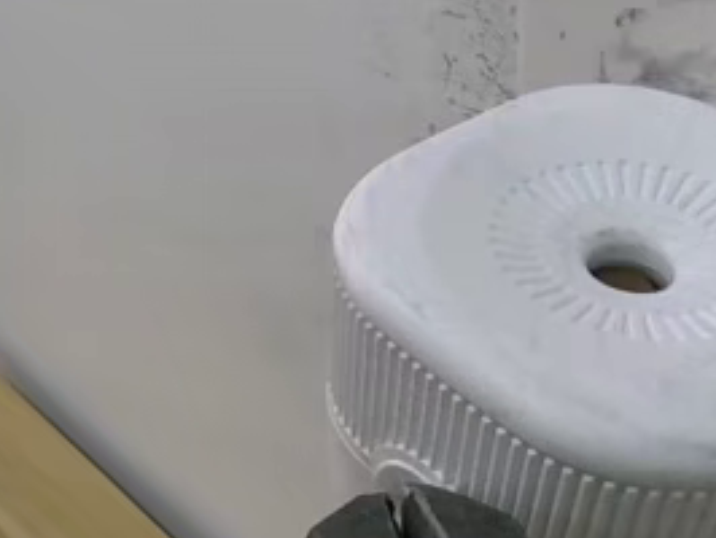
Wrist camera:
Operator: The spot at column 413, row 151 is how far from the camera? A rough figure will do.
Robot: 0.12 m
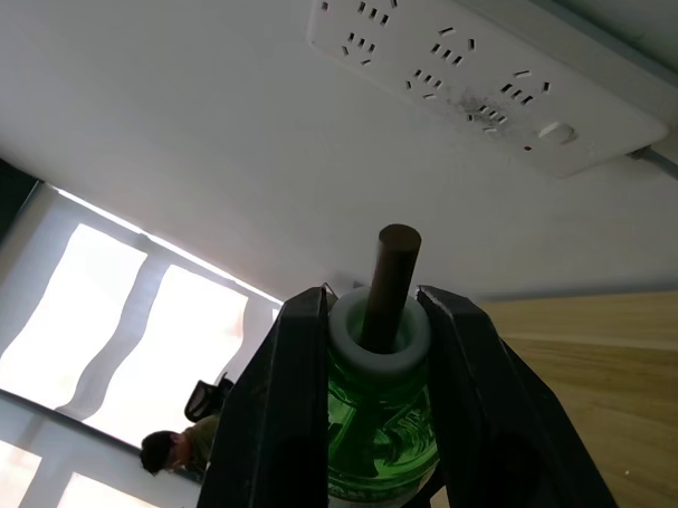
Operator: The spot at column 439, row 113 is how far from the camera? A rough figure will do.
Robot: 0.25 m
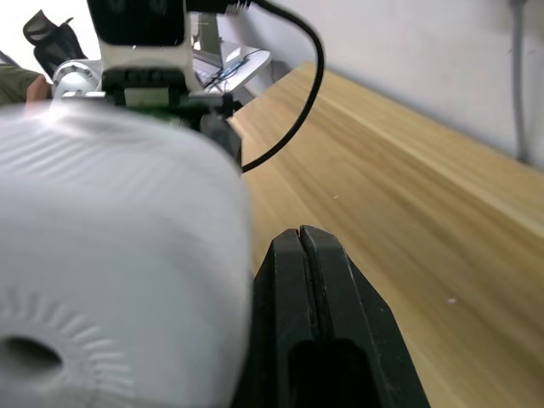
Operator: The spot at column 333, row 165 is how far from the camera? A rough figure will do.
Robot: 0.46 m
